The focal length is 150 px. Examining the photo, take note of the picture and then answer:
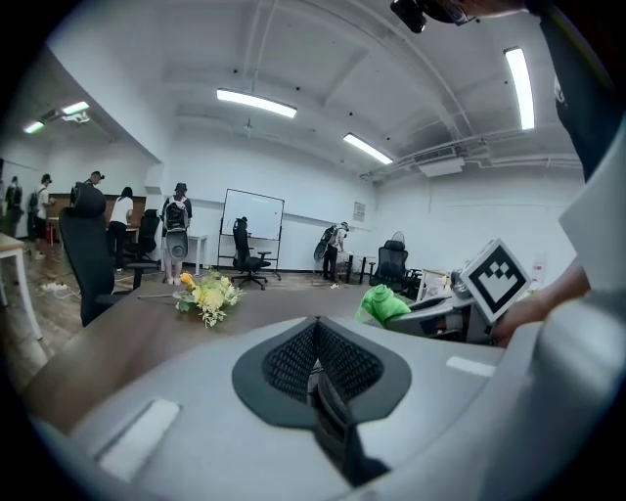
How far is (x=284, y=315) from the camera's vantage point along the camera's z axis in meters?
0.431

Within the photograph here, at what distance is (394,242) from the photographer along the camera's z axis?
240.6 centimetres

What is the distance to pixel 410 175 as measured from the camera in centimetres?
333.5

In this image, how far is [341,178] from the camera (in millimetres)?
3788

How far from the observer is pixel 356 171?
3.859m

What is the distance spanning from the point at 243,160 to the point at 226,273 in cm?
235.7

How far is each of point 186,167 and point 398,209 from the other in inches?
201.53

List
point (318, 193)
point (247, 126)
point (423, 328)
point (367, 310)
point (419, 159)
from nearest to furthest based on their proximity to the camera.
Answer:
point (423, 328), point (367, 310), point (247, 126), point (419, 159), point (318, 193)

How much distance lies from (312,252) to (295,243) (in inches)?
20.24

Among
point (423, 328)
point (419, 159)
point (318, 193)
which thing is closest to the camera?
point (423, 328)

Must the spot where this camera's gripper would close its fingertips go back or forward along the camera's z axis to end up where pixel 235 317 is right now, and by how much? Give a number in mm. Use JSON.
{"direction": "forward", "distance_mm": 255}

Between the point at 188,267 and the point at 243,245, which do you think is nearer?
the point at 243,245

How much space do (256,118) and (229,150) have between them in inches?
33.90

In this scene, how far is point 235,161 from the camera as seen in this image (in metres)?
2.617

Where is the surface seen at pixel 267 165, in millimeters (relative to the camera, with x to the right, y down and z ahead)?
(-1048, -1758, 2927)

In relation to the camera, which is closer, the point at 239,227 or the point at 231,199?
the point at 239,227

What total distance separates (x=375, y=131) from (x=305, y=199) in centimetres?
214.7

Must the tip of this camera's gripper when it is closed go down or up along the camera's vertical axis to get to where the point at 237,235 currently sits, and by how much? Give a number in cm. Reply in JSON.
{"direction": "up", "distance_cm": 21.0}

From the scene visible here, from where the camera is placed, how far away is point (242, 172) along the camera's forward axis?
8.936 ft

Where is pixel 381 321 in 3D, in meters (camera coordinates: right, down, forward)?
(0.101, 0.115, 0.198)

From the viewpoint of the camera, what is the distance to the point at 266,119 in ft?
7.403

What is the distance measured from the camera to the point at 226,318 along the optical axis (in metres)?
0.351

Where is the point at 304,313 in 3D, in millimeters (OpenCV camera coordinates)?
(-35, 228, 465)

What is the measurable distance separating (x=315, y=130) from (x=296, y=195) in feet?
4.802

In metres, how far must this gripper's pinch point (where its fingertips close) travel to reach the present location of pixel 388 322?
0.140

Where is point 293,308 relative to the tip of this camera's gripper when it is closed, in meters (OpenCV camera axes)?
(-0.082, 0.168, 0.378)

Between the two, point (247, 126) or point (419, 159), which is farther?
point (419, 159)
